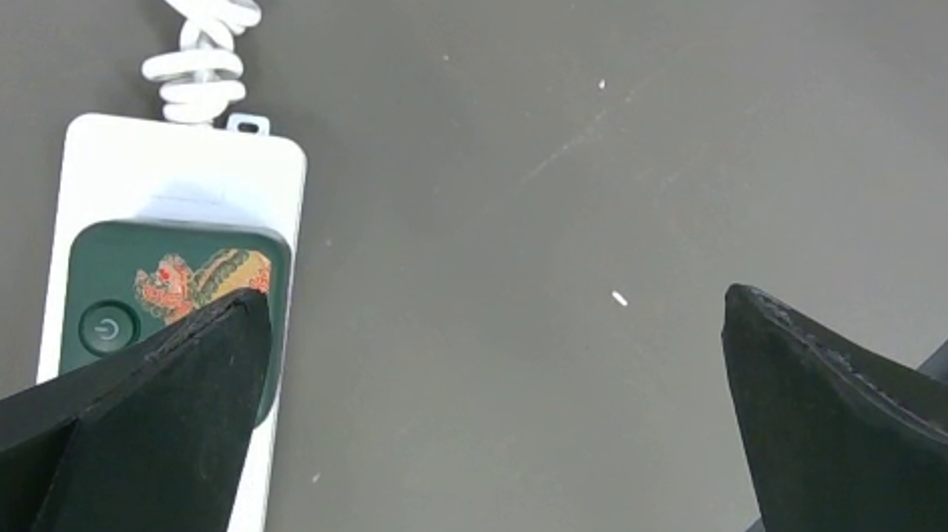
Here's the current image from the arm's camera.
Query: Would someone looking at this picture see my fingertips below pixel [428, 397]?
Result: no
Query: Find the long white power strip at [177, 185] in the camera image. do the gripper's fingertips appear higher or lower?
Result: lower
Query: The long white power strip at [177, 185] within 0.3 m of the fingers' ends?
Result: yes
